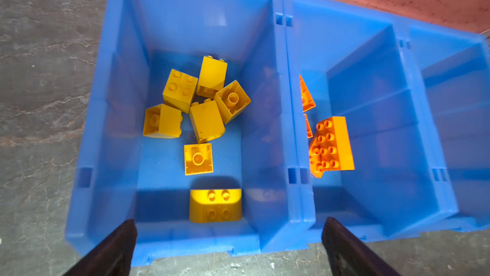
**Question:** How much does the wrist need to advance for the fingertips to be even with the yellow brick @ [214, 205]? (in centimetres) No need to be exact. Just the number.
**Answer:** 9

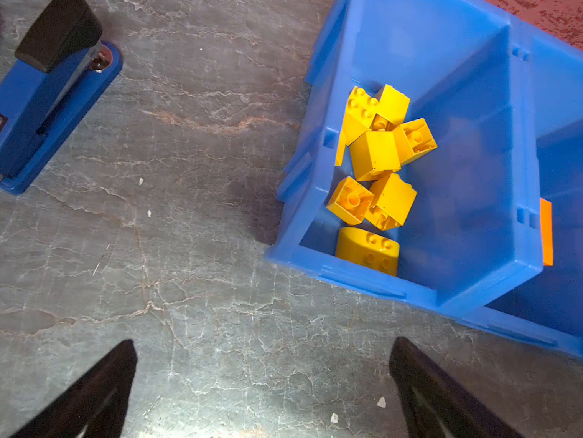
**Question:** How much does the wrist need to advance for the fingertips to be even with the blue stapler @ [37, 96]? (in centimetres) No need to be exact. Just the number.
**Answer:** 15

